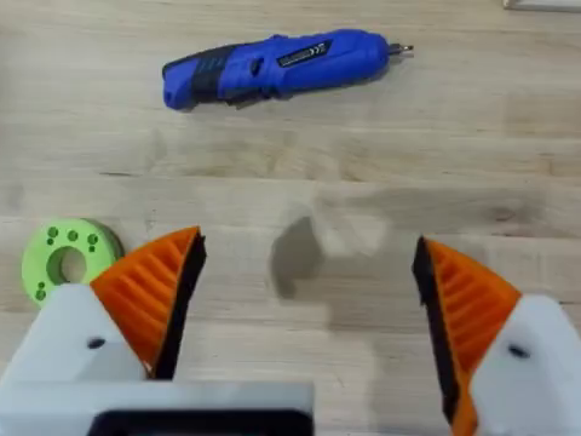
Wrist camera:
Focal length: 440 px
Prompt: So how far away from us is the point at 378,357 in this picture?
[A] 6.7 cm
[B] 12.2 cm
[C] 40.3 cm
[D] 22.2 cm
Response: [C] 40.3 cm

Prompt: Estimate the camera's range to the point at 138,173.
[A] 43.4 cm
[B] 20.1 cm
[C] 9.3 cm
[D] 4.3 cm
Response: [A] 43.4 cm

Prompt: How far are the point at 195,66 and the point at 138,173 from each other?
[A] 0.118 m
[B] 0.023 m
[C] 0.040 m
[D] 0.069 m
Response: [A] 0.118 m

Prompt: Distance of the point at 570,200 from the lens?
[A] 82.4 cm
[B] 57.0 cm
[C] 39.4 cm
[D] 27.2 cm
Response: [C] 39.4 cm

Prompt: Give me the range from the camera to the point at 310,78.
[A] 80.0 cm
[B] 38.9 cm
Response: [B] 38.9 cm

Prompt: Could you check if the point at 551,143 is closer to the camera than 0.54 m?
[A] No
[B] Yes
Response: [B] Yes

